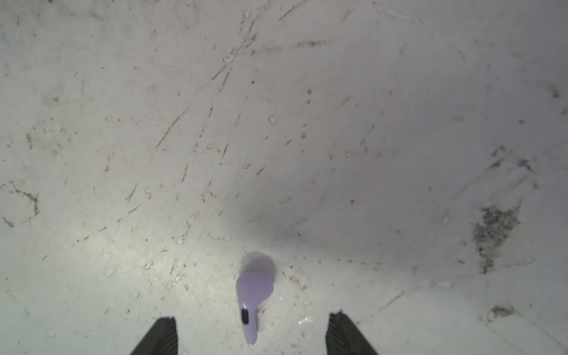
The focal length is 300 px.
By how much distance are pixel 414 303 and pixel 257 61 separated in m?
0.120

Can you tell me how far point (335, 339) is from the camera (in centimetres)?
9.3

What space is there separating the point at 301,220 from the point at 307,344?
56 mm

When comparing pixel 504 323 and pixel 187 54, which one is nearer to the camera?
pixel 187 54

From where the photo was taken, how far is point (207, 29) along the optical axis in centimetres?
11.8

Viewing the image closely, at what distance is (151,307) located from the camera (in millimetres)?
139

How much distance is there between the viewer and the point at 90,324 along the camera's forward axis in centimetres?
13.9

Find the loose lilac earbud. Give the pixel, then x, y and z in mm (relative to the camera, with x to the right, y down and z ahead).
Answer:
[254, 290], at (-14, 45, 130)

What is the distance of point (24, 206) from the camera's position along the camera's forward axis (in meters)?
0.128

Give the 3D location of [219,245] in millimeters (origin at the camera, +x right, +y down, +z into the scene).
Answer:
(-30, 29, 134)

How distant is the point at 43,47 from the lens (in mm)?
116

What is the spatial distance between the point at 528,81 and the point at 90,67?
0.179 metres

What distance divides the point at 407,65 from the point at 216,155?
3.36 inches

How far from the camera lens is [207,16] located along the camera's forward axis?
0.117 m

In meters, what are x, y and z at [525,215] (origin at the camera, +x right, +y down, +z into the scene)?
(0.097, 0.014, 0.136)

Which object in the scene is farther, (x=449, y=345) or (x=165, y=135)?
(x=449, y=345)

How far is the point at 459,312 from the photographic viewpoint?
143mm
